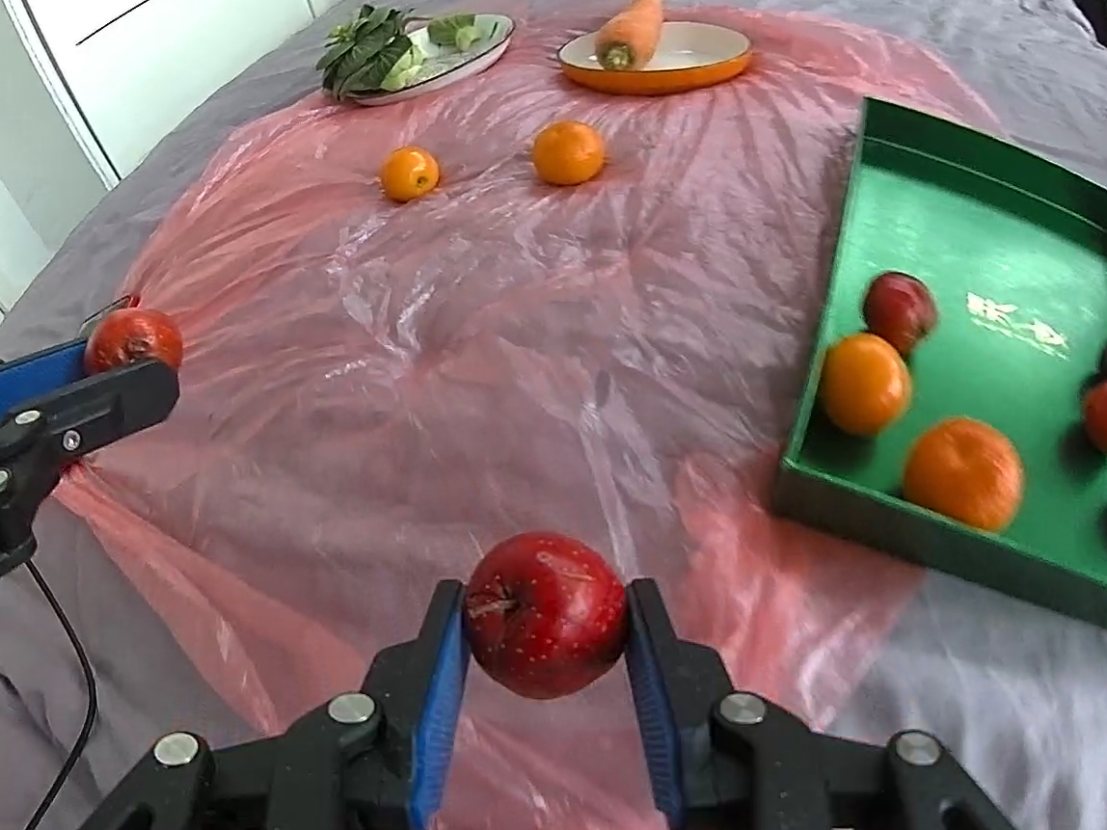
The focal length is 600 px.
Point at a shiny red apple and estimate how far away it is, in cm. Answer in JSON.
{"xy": [543, 598], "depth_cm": 9.9}
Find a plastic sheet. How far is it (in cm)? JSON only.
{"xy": [463, 367], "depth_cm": 26.2}
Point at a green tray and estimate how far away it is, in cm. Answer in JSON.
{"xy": [1036, 263], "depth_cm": 24.4}
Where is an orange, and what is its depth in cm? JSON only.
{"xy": [960, 468], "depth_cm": 16.3}
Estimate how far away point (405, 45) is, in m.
0.46
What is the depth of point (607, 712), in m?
0.17
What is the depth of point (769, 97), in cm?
35.1
